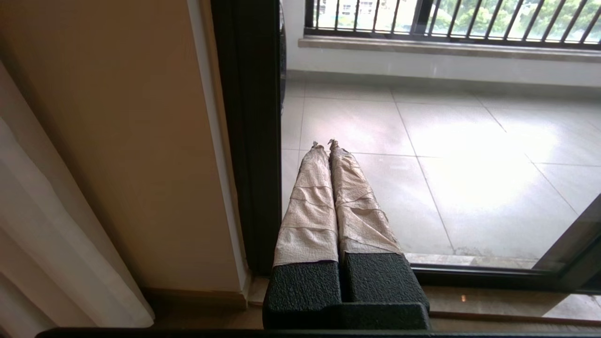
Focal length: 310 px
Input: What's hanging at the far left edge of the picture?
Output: a white curtain
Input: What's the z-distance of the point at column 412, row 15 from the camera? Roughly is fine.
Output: 210 cm
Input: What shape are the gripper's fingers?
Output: They are long wedges that taper to narrow tips.
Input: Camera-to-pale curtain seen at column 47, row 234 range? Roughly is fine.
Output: 39 cm
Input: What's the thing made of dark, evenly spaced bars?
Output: It's a railing along the edge of the balcony.
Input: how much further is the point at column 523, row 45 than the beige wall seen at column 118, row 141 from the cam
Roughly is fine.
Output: 157 cm
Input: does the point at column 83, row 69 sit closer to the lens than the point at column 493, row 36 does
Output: Yes
